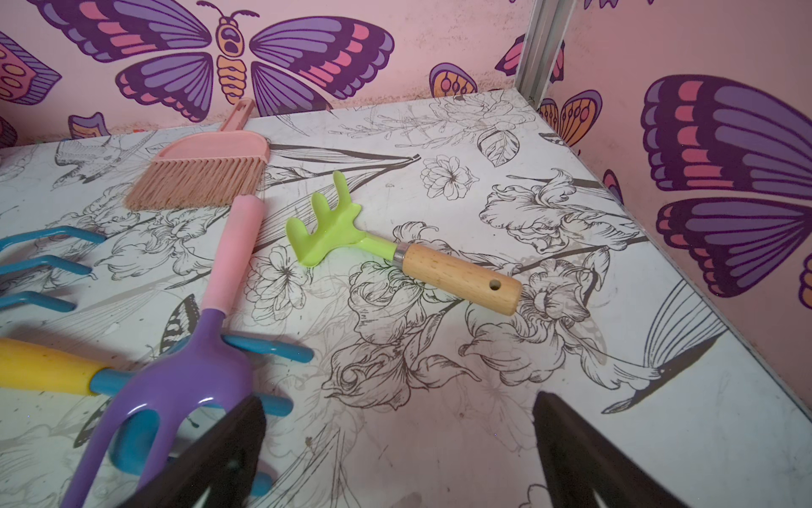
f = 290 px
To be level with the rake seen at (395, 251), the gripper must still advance 5 inches.
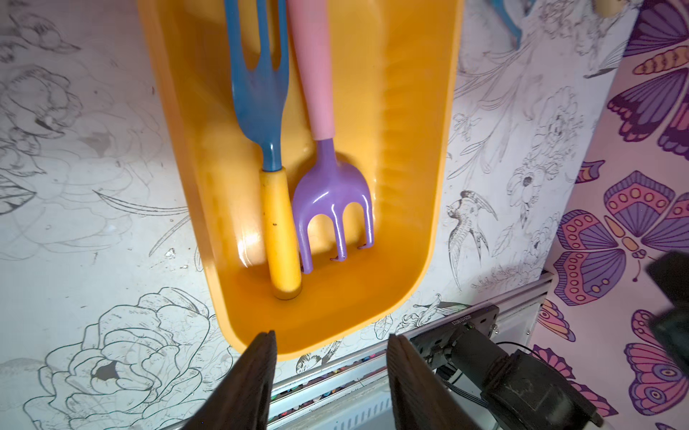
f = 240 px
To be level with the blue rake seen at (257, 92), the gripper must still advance 3 inches.
